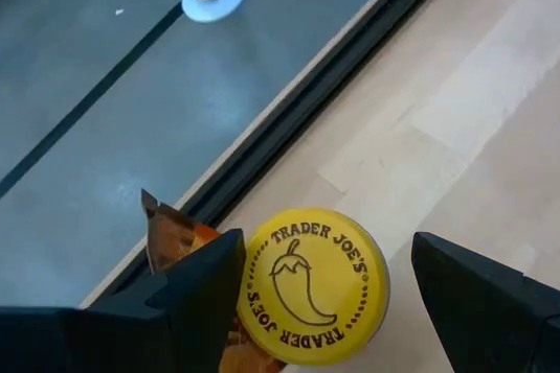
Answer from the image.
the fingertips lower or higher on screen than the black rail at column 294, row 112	lower
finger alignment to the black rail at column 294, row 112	left 0.2 inches and up 1.0 inches
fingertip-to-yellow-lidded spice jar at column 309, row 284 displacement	left 0.1 inches, down 0.2 inches and back 0.5 inches
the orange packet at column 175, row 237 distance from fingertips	2.3 inches
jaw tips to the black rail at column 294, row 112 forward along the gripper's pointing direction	5.4 inches
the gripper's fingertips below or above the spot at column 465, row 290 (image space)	above
